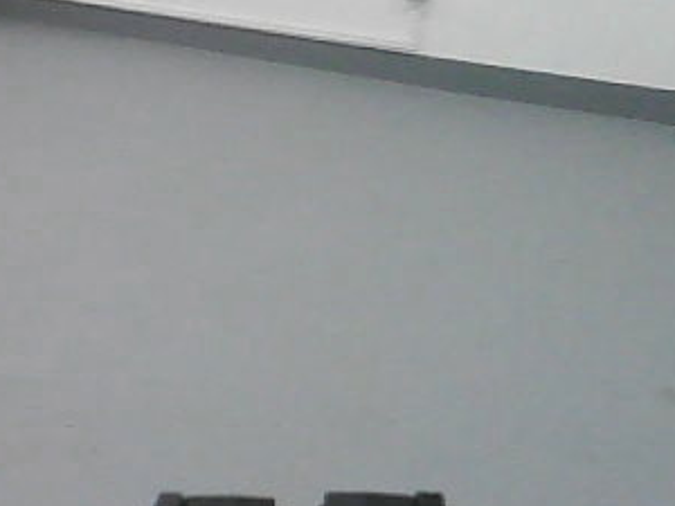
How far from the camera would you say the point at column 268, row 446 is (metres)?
1.68 m

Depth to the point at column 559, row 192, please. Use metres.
2.67 m

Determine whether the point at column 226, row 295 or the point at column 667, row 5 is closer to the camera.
The point at column 226, row 295

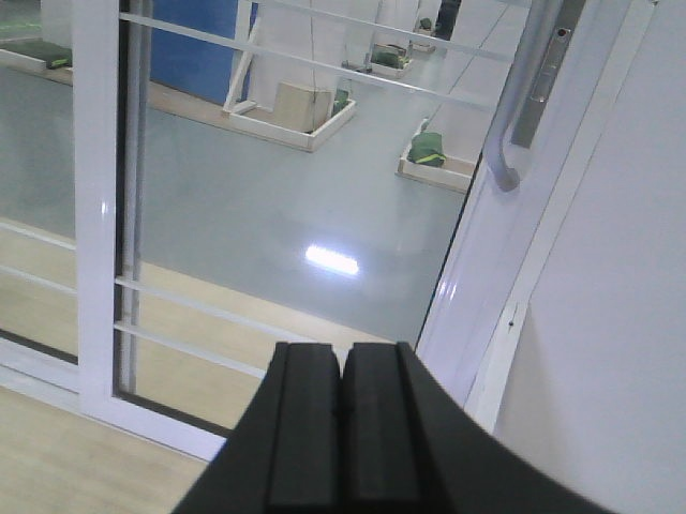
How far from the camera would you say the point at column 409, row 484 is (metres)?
0.08 m

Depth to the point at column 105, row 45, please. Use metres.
0.84 m

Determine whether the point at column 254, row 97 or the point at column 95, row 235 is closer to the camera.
The point at column 254, row 97

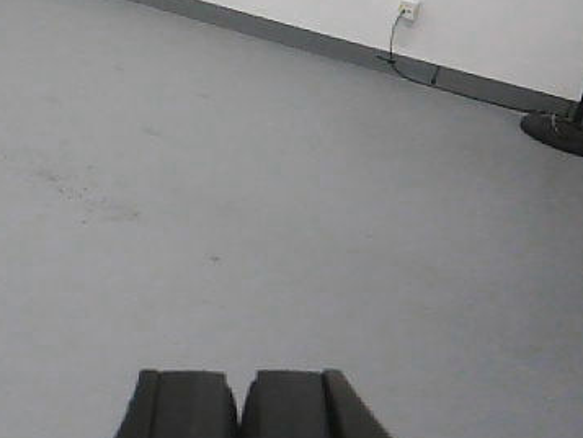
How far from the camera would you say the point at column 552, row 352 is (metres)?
1.96 m

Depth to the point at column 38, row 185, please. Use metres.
2.09 m

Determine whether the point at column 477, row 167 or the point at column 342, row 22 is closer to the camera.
The point at column 477, row 167

